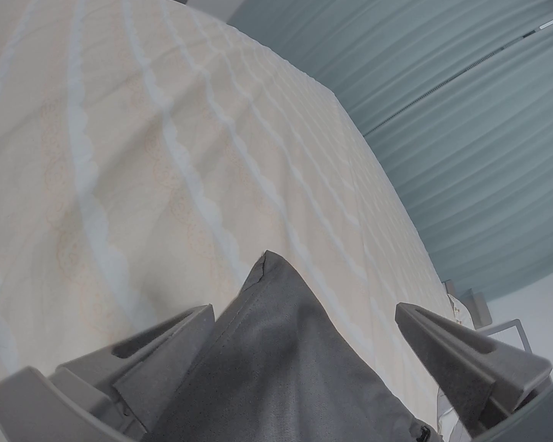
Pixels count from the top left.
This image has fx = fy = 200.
Q1. what depth is point 404,47 at
A1. 31.0 inches

Q2. What's the depth to point 471,192?
A2. 35.2 inches

Q3. I'd like to know the distance between point 230,342 and point 359,55.
A3. 59.8 inches

Q4. How much is the distance from point 404,47 to point 203,313?
A4. 60.1 inches

Q5. How far is point 359,55 from where the picture was taken?
A5. 37.5 inches

Q6. Out of point 193,301 and point 203,313, which is closer in?
A6. point 203,313

Q7. How far does point 144,177 lie from the point of view of this shot?
A7. 4.8 inches

Q8. Could you estimate how far point 230,342 is from the camera?
A8. 4.5 inches

